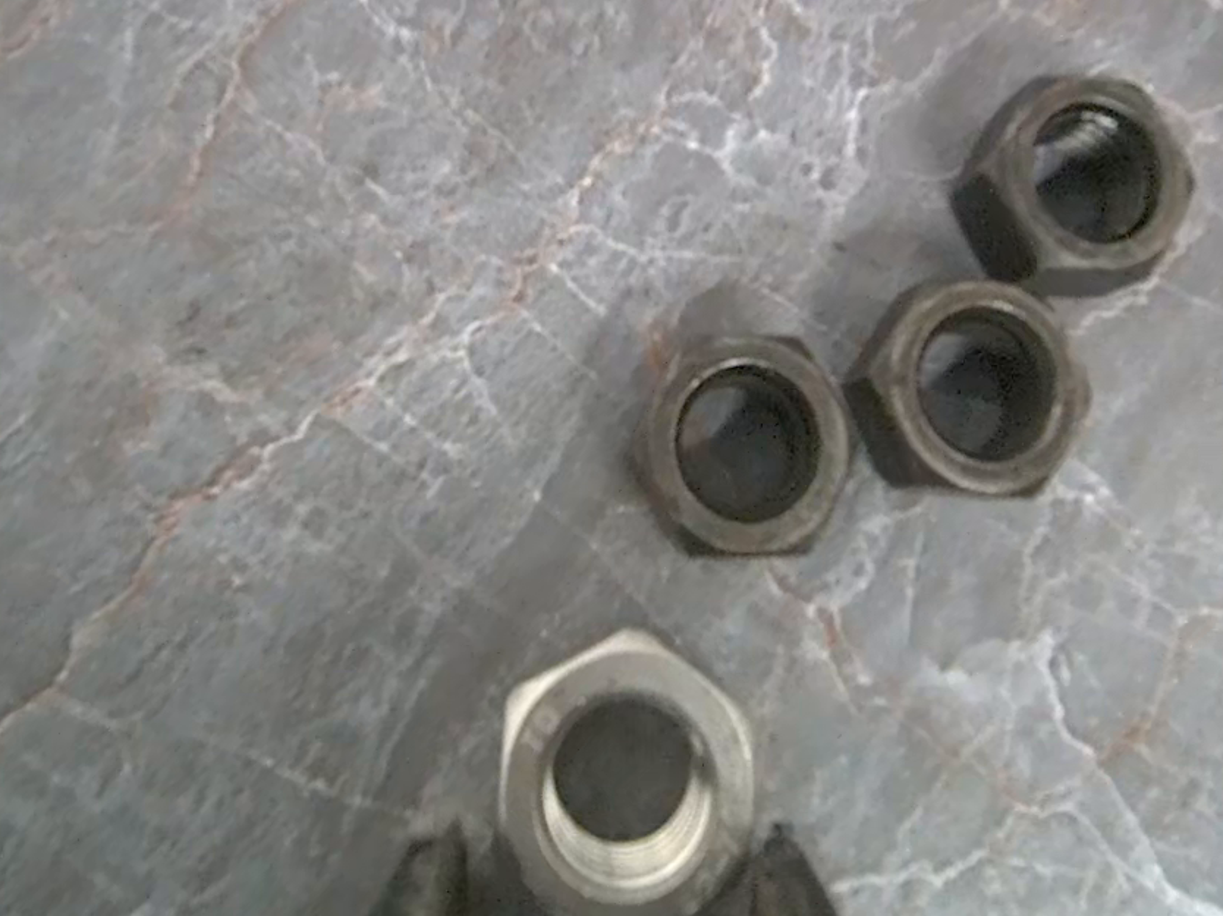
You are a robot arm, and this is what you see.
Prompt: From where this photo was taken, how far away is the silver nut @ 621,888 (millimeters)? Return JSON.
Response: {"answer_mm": 92}

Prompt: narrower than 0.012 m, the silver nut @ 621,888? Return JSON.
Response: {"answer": false}

